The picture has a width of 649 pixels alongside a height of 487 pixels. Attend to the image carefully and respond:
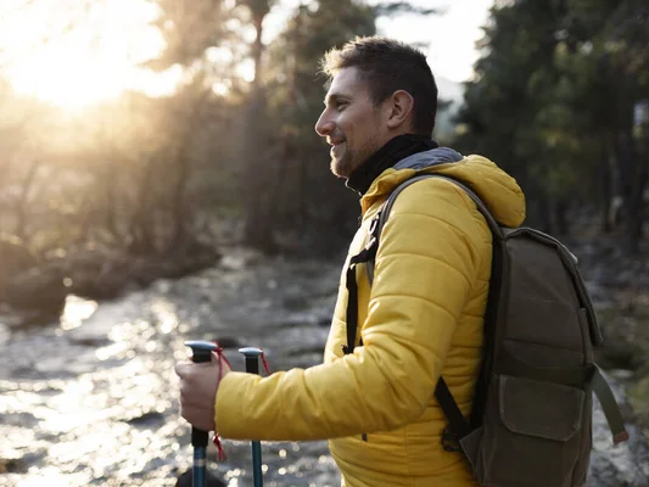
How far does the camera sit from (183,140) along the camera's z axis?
27563 mm

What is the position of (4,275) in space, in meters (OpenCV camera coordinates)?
(-9.16, 0.92, 18.96)

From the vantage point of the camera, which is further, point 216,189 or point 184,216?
point 216,189

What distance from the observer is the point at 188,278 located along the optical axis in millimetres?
23342

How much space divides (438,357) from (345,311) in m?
0.50

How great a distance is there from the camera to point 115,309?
16.6 m

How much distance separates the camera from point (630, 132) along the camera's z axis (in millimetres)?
20957

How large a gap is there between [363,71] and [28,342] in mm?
12087

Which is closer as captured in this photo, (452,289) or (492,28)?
(452,289)

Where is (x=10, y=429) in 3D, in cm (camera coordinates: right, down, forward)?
(-347, 205, 731)

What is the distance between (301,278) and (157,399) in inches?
592

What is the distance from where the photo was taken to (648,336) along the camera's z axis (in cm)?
1039

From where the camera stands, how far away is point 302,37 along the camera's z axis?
29378mm

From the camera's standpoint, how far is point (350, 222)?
36.5 m

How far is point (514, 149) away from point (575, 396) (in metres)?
28.8

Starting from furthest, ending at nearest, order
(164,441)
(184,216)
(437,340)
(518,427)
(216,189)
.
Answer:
(216,189) → (184,216) → (164,441) → (518,427) → (437,340)

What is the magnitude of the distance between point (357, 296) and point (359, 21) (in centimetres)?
3104

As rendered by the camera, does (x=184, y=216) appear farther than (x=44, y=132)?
Yes

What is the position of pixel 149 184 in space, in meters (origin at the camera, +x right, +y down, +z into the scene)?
(-7.45, -2.51, 28.15)

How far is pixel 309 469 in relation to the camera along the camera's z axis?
19.9 feet

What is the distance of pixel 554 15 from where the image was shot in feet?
83.8

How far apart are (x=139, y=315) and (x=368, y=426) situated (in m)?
14.8

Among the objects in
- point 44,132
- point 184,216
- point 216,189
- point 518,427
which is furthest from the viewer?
point 216,189
